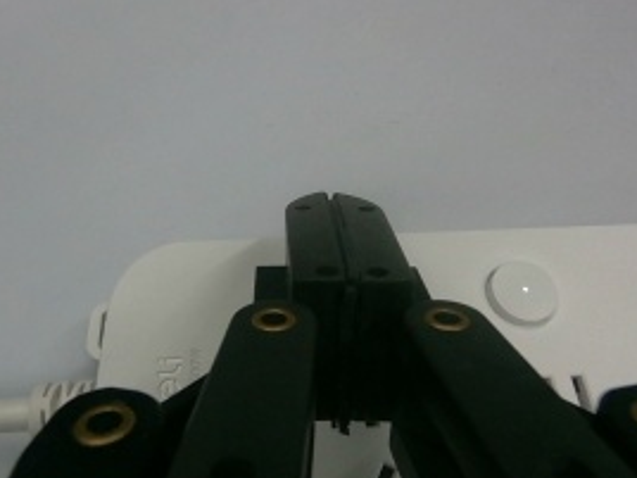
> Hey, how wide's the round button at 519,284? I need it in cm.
1.4 cm.
